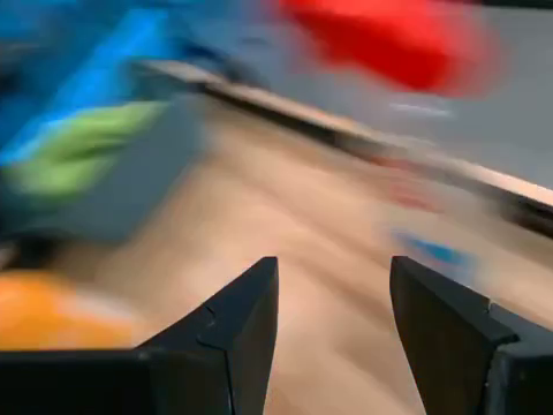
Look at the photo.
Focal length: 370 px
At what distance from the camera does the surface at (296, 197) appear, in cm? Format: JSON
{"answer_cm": 44}
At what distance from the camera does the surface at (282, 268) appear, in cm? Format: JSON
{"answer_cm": 40}
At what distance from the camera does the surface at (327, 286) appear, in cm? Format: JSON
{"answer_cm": 37}
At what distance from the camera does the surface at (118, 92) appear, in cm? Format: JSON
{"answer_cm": 64}
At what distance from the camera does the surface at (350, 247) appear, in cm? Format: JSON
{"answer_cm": 38}
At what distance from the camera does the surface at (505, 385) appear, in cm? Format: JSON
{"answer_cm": 5}
